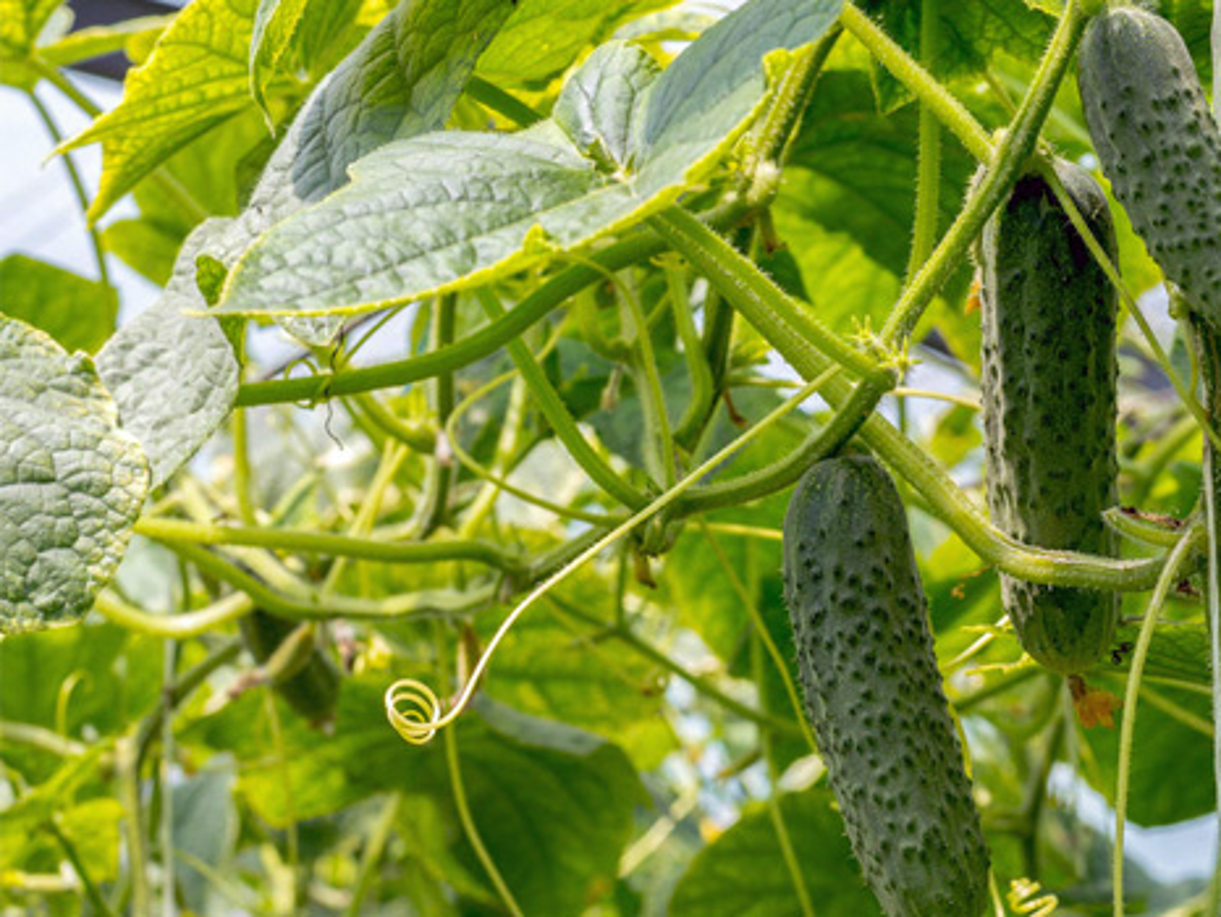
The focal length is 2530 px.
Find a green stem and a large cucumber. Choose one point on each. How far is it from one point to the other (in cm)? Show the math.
Green stem: at (328, 543), depth ≈ 66.7 cm
Large cucumber: at (1051, 404), depth ≈ 53.9 cm
Offset across the image ≈ 18.3 cm
Depth offset = 66.7 − 53.9 = 12.8 cm
Distance = √(offset across the image² + depth offset²) = √(18.3² + 12.8²) = 22.3 cm
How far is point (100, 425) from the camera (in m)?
0.54
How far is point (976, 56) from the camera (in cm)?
64.9
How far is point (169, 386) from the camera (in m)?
0.58
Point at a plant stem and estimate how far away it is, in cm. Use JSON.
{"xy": [562, 415], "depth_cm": 62.7}
